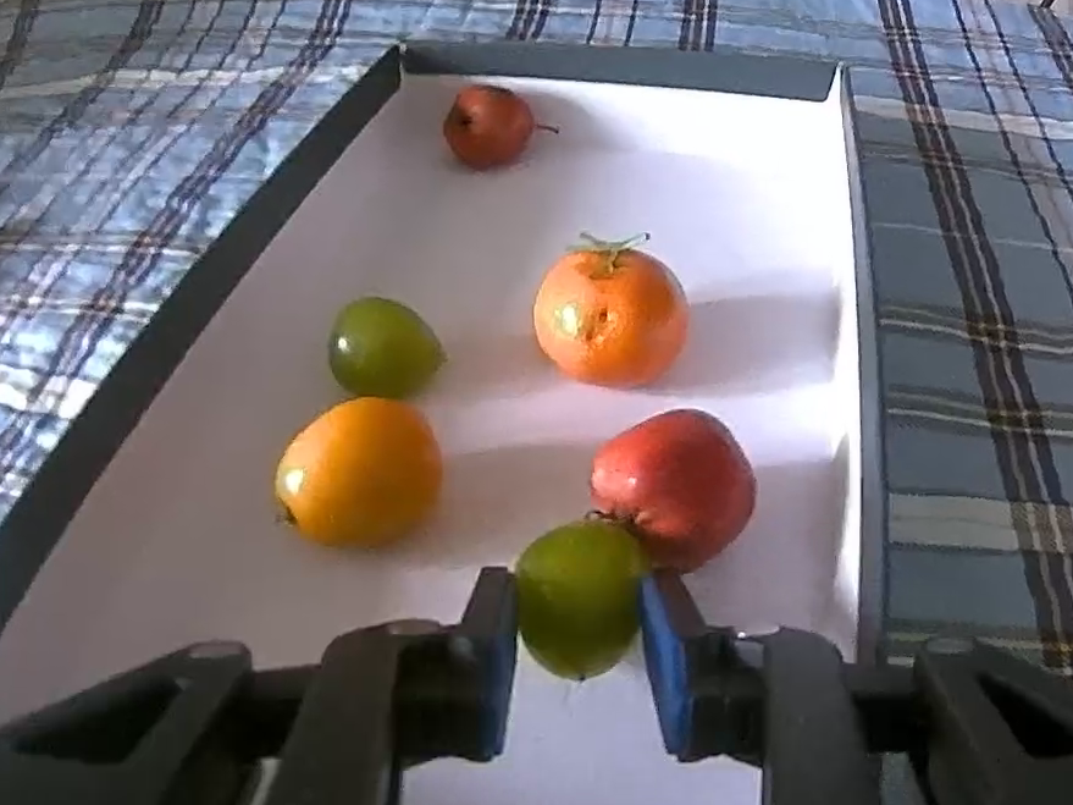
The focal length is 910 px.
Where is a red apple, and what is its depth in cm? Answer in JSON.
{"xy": [676, 483], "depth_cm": 18.4}
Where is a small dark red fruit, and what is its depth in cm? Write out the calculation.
Position in the image: (487, 126)
Edges: (454, 159), (520, 97)
Size in pixels = √((520 - 454)² + (159 - 97)²) = 91 px
Real size ≈ 3.4 cm
Depth = focal length · real size / size in pixels = 910 · 3.4 / 91 = 34.0 cm
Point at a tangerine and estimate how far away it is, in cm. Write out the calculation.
Position in the image: (609, 318)
Edges: (532, 316), (689, 316)
Size in pixels = 689 - 532 = 157 px
Real size ≈ 4.1 cm
Depth = focal length · real size / size in pixels = 910 · 4.1 / 157 = 23.8 cm
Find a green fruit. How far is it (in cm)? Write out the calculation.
Position in the image: (582, 611)
Edges: (564, 677), (591, 515)
Size in pixels = √((591 - 564)² + (677 - 515)²) = 164 px
Real size ≈ 2.6 cm
Depth = focal length · real size / size in pixels = 910 · 2.6 / 164 = 14.4 cm
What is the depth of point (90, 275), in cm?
31.0
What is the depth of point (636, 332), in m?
0.227
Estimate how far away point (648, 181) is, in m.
0.319
